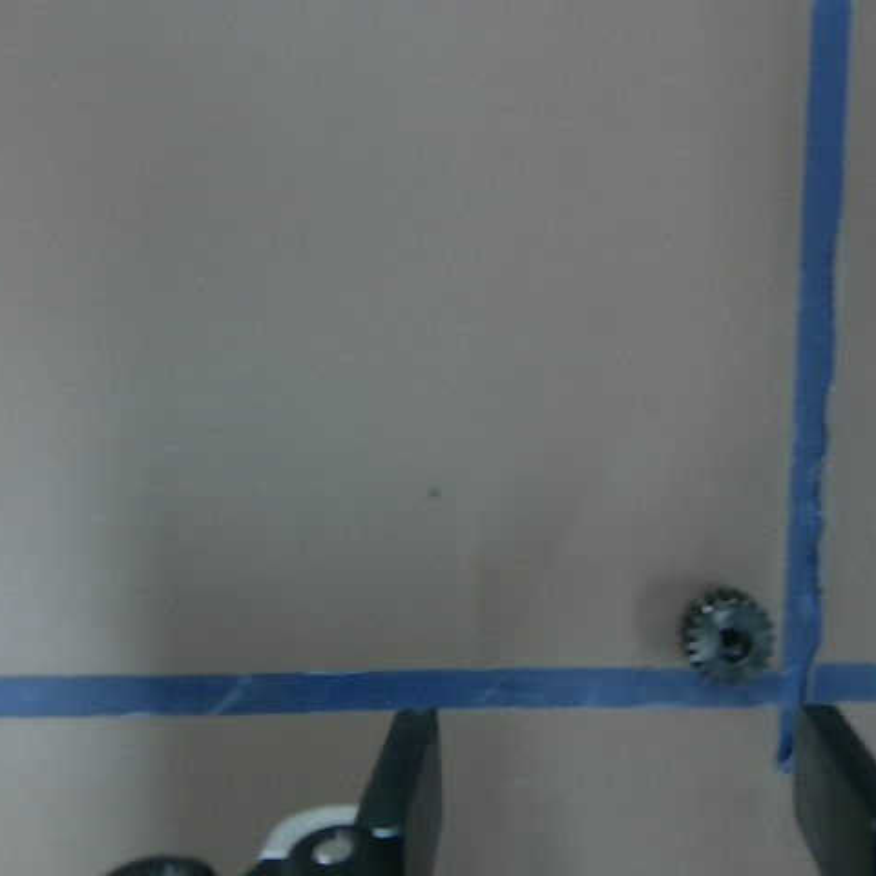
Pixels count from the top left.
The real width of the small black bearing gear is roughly two centimetres.
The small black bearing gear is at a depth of twenty-two centimetres.
